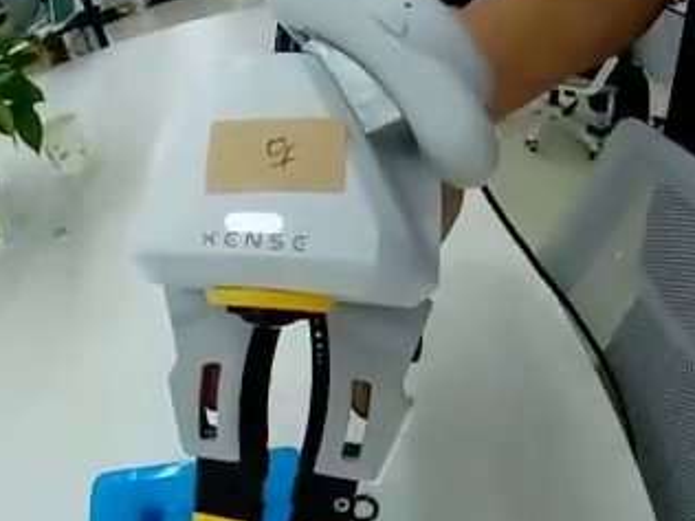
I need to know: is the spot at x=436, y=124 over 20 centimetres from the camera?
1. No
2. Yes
1
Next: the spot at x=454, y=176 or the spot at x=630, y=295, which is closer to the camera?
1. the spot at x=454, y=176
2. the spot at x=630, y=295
1
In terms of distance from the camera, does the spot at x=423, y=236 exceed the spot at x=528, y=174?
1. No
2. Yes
1
